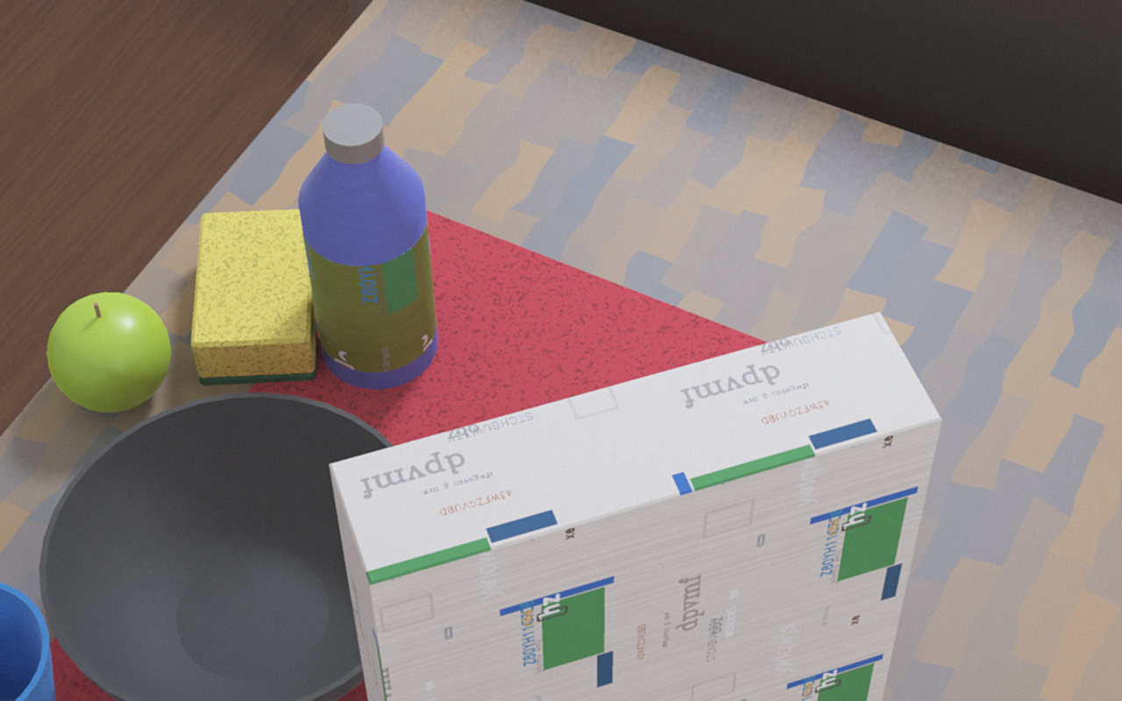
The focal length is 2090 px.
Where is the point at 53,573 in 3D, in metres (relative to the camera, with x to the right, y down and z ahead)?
(-0.244, 0.108, 1.008)

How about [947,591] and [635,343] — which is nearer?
[947,591]

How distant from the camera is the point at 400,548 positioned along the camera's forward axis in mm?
741

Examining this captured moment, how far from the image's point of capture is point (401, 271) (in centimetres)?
108.2

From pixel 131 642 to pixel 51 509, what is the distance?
0.353 ft

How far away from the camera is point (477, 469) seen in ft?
2.502

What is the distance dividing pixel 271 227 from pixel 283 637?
252 mm

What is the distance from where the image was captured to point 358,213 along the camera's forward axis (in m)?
1.050

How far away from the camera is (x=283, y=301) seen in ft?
3.744

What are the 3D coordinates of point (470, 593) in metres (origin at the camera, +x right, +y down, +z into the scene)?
(-0.033, 0.088, 0.758)

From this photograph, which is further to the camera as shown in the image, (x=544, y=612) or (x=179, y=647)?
(x=179, y=647)

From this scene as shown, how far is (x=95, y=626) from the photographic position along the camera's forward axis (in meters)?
1.022

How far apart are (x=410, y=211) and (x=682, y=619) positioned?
32.3 cm

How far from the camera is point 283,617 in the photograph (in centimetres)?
105.1

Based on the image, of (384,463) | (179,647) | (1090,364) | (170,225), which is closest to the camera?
(384,463)

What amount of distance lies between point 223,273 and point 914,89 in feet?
1.532

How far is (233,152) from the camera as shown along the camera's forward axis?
2.143m
